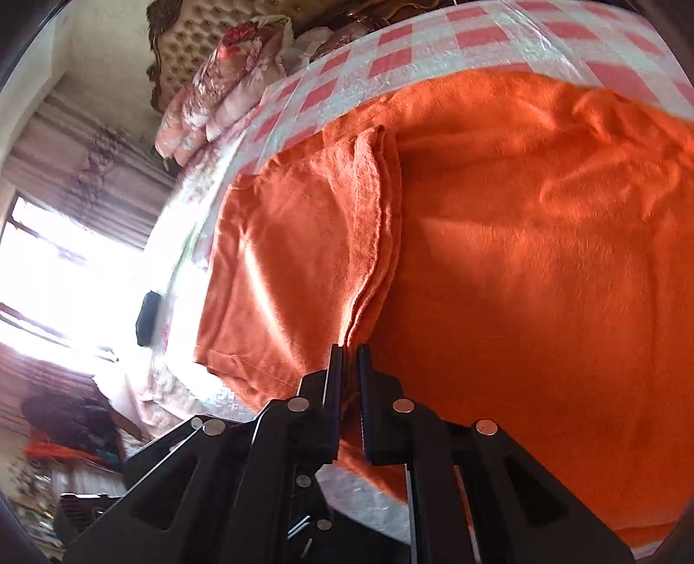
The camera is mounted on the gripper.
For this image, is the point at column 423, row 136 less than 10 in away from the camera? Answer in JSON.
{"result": true}
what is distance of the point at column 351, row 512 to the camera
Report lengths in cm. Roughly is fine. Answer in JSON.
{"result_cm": 12}
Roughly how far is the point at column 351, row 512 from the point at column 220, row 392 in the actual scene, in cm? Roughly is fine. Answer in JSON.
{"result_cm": 17}
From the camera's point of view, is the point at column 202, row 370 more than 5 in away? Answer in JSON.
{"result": true}
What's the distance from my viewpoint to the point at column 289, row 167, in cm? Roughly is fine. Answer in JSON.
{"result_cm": 22}
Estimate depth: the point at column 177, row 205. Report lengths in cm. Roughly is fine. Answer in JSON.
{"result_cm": 123}
